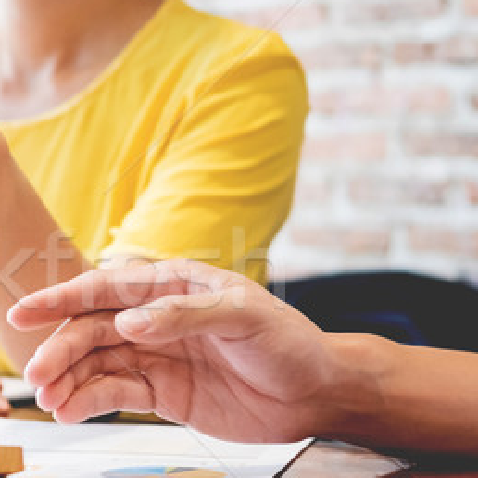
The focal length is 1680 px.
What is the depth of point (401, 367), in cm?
89.5
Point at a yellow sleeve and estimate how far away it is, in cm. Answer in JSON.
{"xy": [225, 169], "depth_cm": 122.6}
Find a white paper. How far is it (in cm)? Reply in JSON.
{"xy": [102, 458], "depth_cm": 88.7}
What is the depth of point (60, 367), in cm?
86.7
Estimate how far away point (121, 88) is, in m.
1.311
